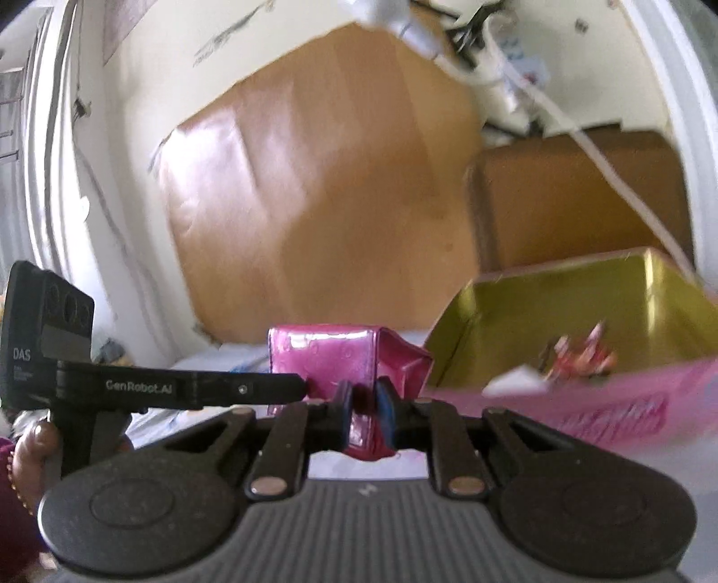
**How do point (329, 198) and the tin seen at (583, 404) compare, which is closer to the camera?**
the tin seen at (583, 404)

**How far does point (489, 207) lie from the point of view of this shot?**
0.444 m

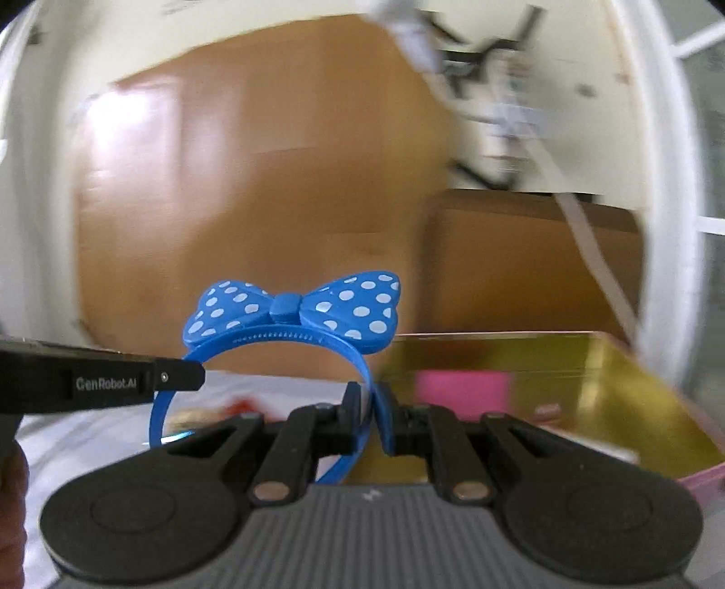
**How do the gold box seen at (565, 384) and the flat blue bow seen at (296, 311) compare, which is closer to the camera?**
the flat blue bow

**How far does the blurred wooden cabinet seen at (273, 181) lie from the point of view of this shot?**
0.423 m

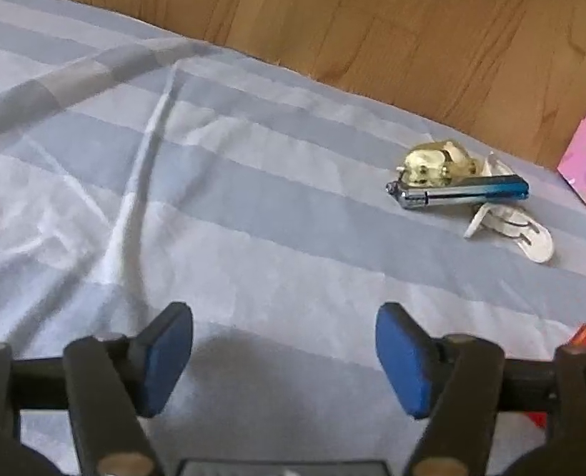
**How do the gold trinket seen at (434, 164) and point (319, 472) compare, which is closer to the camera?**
point (319, 472)

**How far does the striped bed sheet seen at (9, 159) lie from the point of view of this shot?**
0.212 m

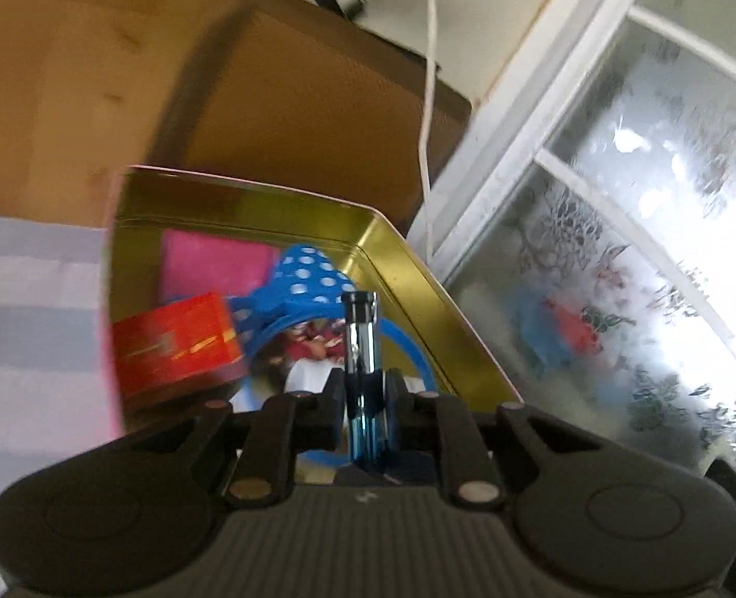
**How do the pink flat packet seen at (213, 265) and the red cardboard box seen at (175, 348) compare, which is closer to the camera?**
the red cardboard box

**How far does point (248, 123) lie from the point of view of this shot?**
0.325 m

